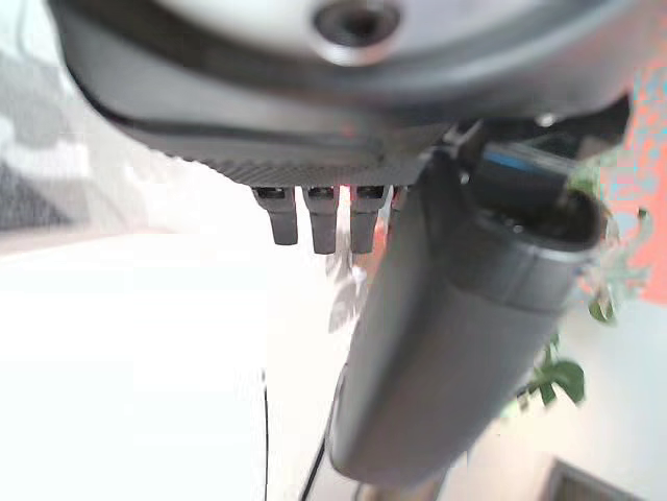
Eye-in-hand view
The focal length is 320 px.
Taking depth into account, what's the distance between the spot at (371, 355) and the spot at (40, 176)?
a: 49.8 cm b: 5.9 cm c: 24.4 cm d: 12.0 cm
-> c
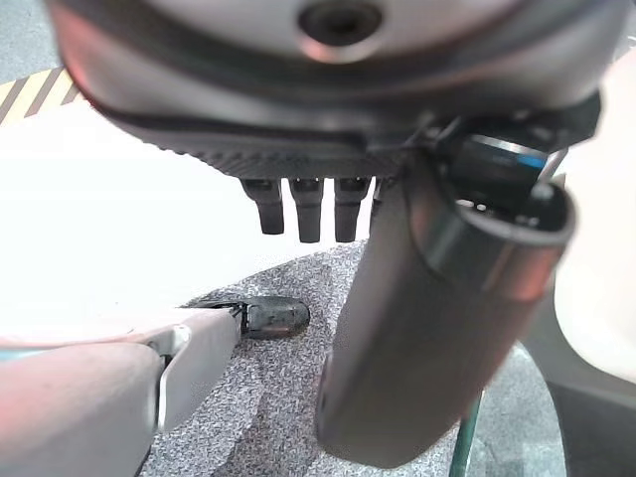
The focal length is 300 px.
Taking depth into account, what's the distance between the spot at (315, 155) and the spot at (531, 287)?
a: 3.3 cm b: 5.2 cm
-> b
